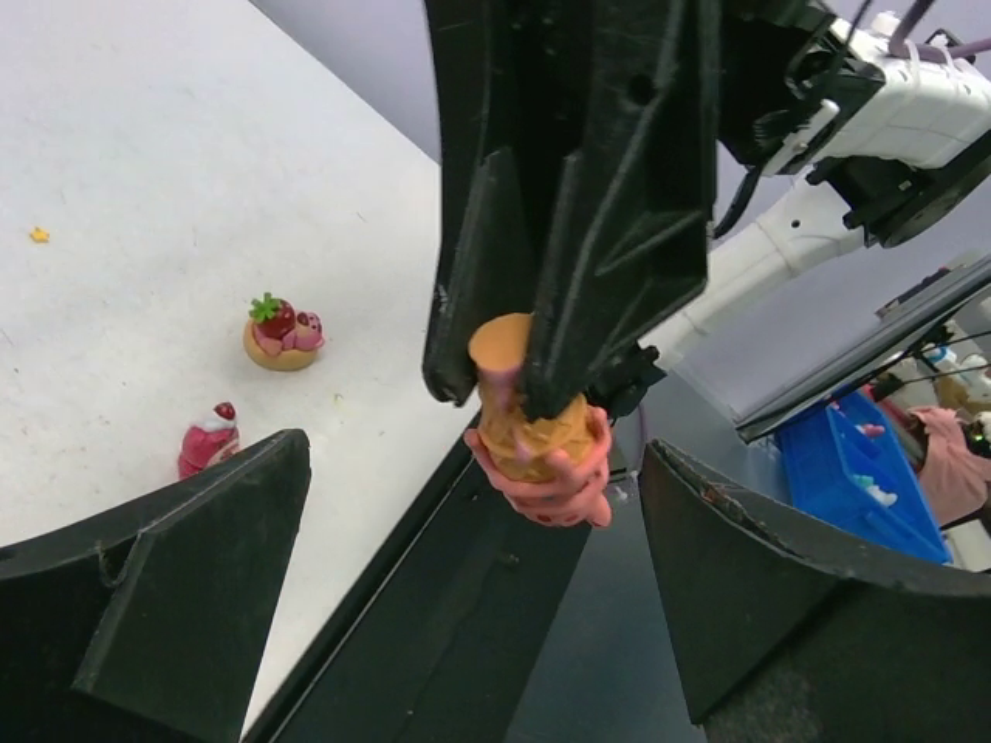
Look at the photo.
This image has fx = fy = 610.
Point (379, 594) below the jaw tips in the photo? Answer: yes
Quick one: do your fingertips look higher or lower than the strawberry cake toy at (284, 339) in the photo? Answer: lower
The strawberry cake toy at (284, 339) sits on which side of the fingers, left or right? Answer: left
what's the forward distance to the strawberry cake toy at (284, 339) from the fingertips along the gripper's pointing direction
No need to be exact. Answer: 0.25 m
